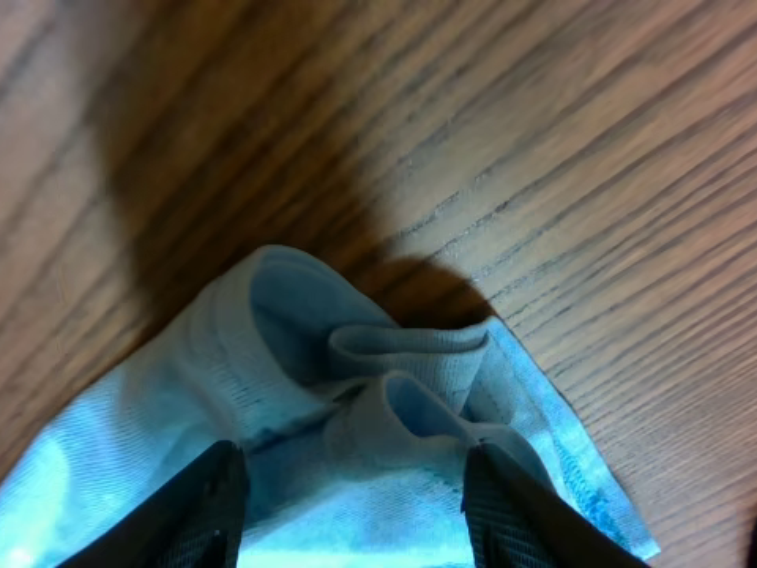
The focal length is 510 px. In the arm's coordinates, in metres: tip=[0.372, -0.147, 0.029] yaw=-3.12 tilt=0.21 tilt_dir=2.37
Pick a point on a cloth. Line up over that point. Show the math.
Cloth: at (355, 401)
Going straight down, the gripper lands at: (352, 469)
Error right in the image ≈ 0.001 m
Error up in the image ≈ 0.013 m
Image right, in the arm's axes = (cos(yaw), sin(yaw)) = (cos(-3.12), sin(-3.12)) = (-1.000, -0.022)
Image up, in the arm's axes = (-sin(yaw), cos(yaw)) = (0.022, -1.000)
Move = error right × image right + error up × image up = 0.001 × (-1.000, -0.022) + 0.013 × (0.022, -1.000) = (-0.001, -0.013) m
New position = tip + move = (0.372, -0.147) + (-0.001, -0.013) = (0.371, -0.160) m
Length of the move = √((-0.001)² + (-0.013)²) = 0.013 m
Already lined up (within 0.02 m)? 0.013 < 0.02, so yes
